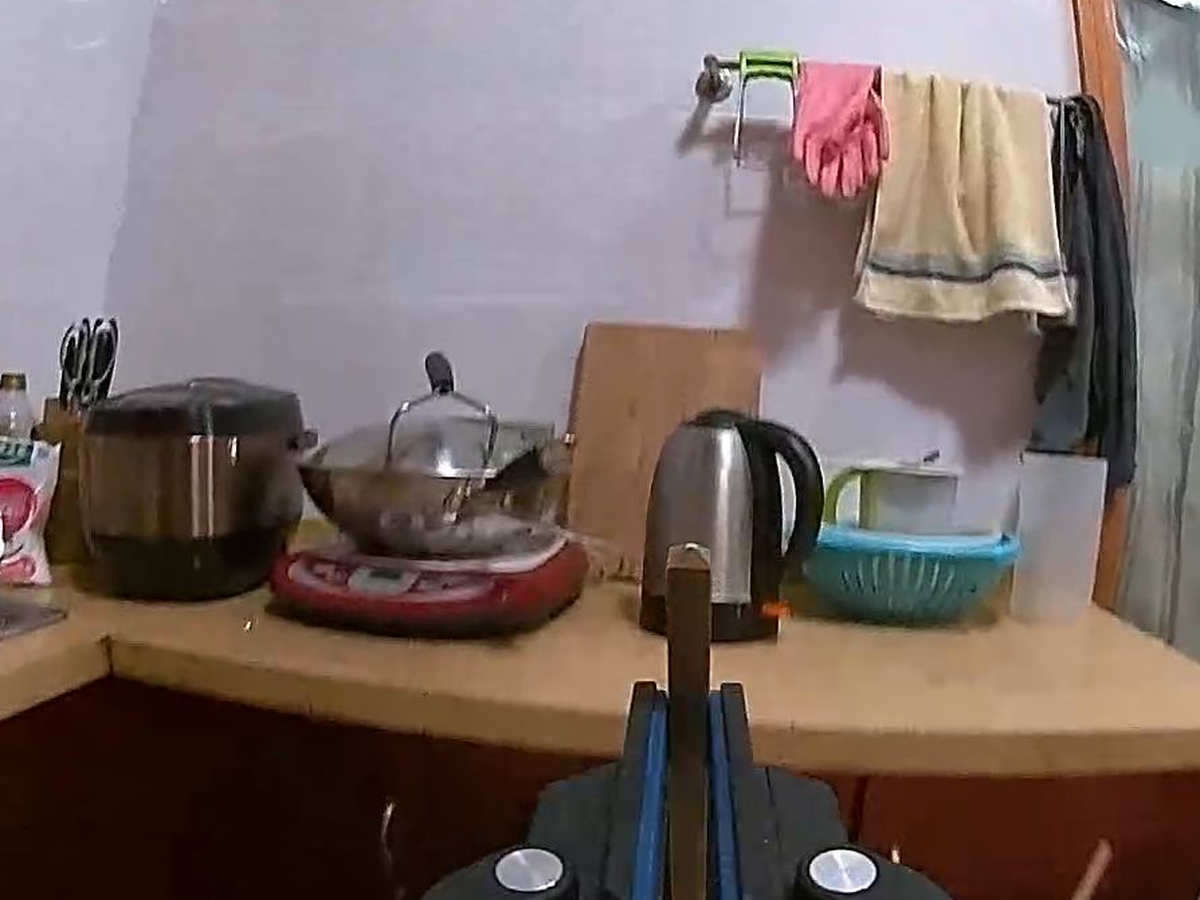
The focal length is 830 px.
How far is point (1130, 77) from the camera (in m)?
1.33
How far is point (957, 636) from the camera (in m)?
0.90
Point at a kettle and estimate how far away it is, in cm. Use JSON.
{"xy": [714, 484], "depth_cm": 83.5}
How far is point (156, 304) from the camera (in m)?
1.22
